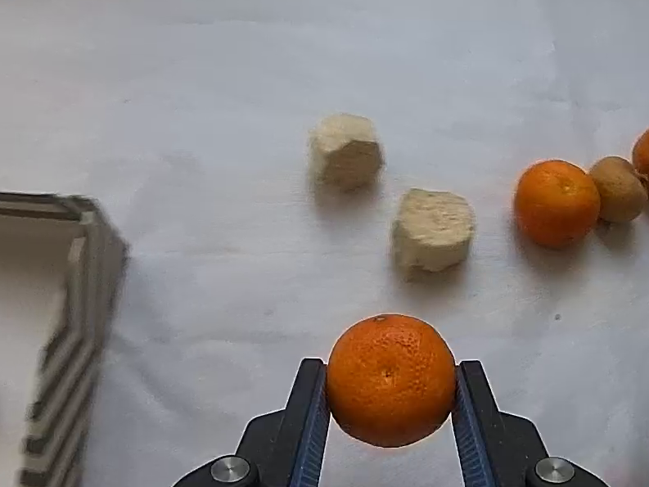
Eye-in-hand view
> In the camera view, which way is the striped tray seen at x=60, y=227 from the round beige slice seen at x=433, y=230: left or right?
left
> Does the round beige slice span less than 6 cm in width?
yes
